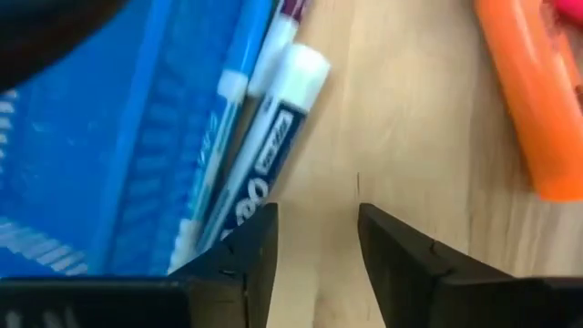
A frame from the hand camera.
Question: What lateral offset do the fingertips have to make up to be aligned with the blue label at (269, 159)? Report lengths in inches. Digits only. Count left as positive.
Answer: +0.7

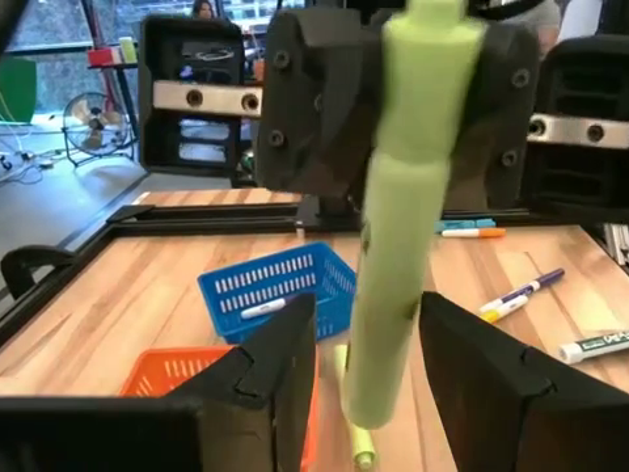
Question: What lateral offset do the fingertips have to make up to be aligned with the green marker at (400, 222)? Report lengths in inches. Digits only. Use signs: + is left.
Answer: -0.2

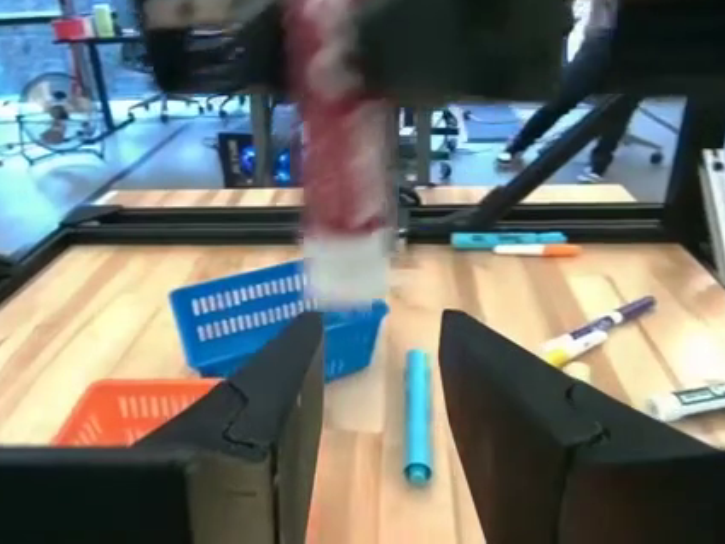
Question: What lateral offset do the fingertips have to make up to be aligned with the blue marker at (415, 416)? Report lengths in inches. Digits only. Positive means left.
Answer: -1.7

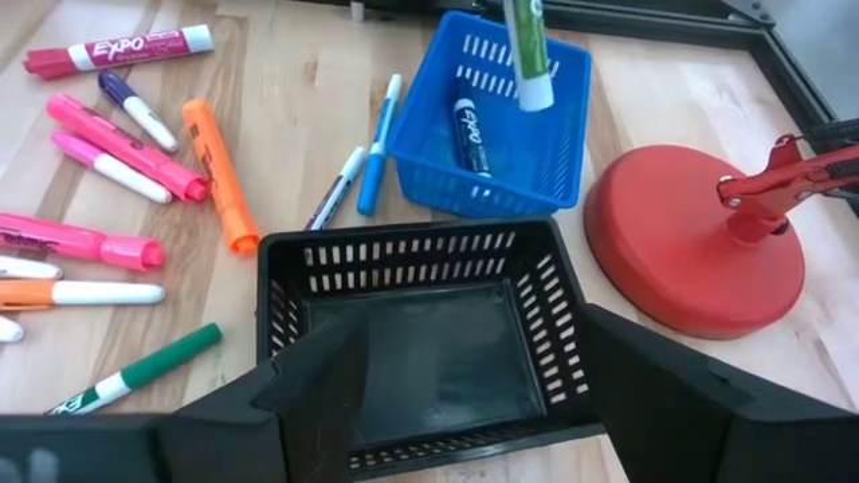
Question: What lateral offset do the fingertips have to make up to be aligned with the black tray at (416, 336)? Report lengths in inches. Digits only. Use signs: + is left.
Answer: +0.8

